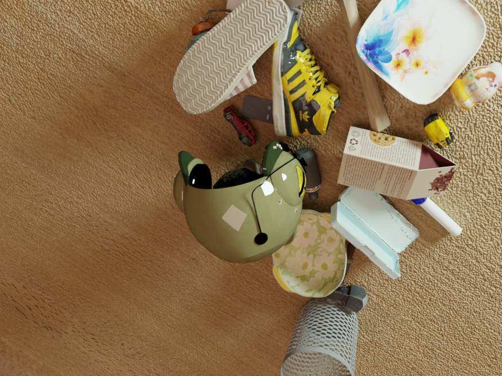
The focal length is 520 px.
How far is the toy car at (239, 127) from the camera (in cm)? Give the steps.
Edges: (227, 107), (252, 145)
Actual span across the line of sight ≈ 9.2 cm
Span in pixels = √((252 − 227)² + (145 − 107)²) = 45 px
Distance from the camera = focal length × actual span ÷ span in pixels = 520 × 9.2 ÷ 45 = 106.3 cm
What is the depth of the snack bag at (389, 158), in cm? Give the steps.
Edges: (342, 154), (450, 180)
Actual span across the line of sight ≈ 21.2 cm
Span in pixels = √((450 − 342)² + (180 − 154)²) = 111 px
Distance from the camera = focal length × actual span ÷ span in pixels = 520 × 21.2 ÷ 111 = 99.3 cm
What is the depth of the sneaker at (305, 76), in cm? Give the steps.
Edges: (293, 14), (293, 136)
Actual span across the line of sight ≈ 22.1 cm
Span in pixels = 136 − 14 = 122 px
Distance from the camera = focal length × actual span ÷ span in pixels = 520 × 22.1 ÷ 122 = 94.2 cm
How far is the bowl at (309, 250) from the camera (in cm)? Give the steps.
Edges: (309, 209), (309, 297)
Actual span across the line of sight ≈ 18.8 cm
Span in pixels = 297 − 209 = 88 px
Distance from the camera = focal length × actual span ÷ span in pixels = 520 × 18.8 ÷ 88 = 111.1 cm
